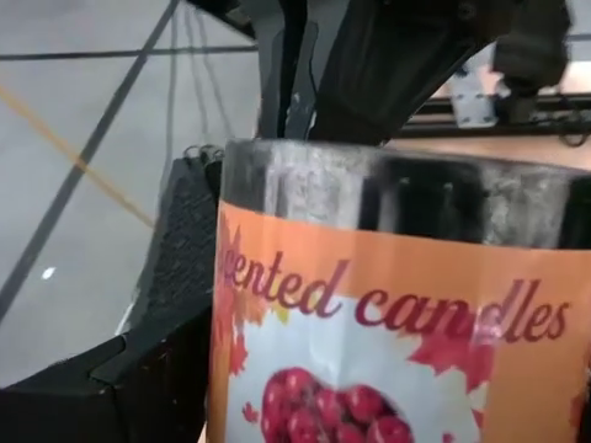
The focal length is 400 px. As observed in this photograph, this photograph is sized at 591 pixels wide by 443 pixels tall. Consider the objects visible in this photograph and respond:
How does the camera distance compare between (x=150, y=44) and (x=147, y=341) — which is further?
(x=150, y=44)

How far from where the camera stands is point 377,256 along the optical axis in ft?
0.183

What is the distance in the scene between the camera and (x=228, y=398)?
0.073m

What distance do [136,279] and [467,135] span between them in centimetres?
130.8

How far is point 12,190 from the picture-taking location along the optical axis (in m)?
1.923

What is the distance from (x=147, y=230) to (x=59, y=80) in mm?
1398

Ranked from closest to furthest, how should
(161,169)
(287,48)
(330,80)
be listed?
(330,80)
(287,48)
(161,169)

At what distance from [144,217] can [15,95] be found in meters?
1.382

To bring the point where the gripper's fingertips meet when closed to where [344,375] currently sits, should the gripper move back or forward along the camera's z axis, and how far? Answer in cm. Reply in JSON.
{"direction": "back", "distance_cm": 4.9}

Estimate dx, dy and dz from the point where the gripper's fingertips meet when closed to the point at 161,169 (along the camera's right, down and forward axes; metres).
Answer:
(-0.614, -0.254, 1.751)

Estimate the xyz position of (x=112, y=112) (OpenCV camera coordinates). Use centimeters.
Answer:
(-94.5, -56.8, 218.2)

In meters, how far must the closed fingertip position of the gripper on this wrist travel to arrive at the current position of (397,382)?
0.051

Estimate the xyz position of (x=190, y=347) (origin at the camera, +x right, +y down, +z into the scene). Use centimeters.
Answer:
(-2.1, 2.6, 8.4)

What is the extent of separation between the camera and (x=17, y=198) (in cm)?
188.4

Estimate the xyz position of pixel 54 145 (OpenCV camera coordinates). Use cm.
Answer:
(-117.3, -37.1, 207.8)

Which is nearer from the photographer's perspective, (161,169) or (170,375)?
(170,375)

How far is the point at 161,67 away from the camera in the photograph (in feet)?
7.832

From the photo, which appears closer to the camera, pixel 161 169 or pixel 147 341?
pixel 147 341

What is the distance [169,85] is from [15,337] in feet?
4.683

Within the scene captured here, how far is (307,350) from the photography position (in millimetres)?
61

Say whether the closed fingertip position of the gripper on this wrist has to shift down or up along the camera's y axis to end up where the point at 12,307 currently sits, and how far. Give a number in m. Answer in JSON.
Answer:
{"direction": "down", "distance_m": 0.288}

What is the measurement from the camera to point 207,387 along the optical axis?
0.266ft

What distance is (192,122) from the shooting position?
6.687 feet

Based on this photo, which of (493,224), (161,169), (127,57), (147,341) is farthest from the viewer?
(127,57)

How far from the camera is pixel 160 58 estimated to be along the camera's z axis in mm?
2446

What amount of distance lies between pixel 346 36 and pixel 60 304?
1675 mm

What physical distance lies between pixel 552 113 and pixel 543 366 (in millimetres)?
612
